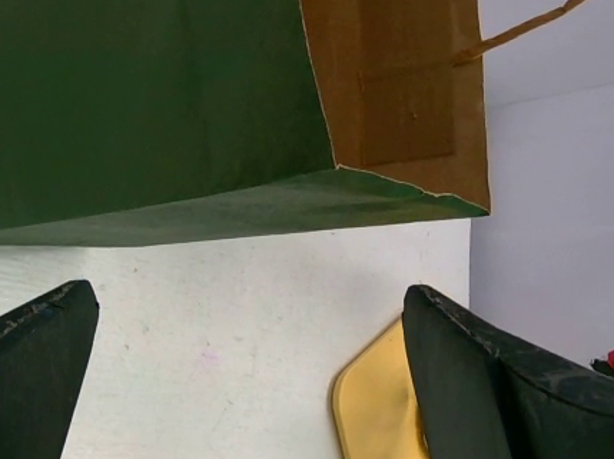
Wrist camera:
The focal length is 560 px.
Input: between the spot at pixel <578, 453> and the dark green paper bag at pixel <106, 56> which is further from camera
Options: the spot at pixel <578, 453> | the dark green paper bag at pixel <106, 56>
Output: the dark green paper bag at pixel <106, 56>
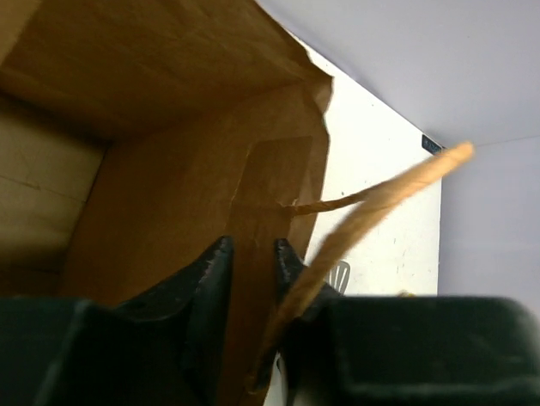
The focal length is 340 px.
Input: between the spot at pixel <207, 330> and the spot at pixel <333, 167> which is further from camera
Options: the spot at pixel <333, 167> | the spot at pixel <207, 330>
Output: the spot at pixel <333, 167>
